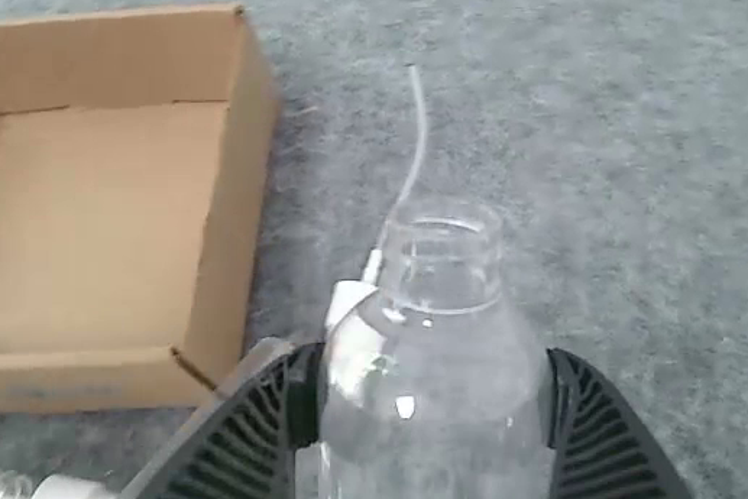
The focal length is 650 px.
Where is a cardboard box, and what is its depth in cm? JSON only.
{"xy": [115, 130], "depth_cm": 31.4}
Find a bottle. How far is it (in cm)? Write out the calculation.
Position in the image: (437, 460)
Edges: (320, 403), (541, 403)
Apparent span = 541 - 320 = 221 px
Actual span ≈ 4.3 cm
Depth = focal length · actual span / apparent span = 650 · 4.3 / 221 = 12.6 cm
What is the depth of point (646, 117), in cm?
29.4
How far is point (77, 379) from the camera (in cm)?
21.0
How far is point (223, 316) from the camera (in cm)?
23.3
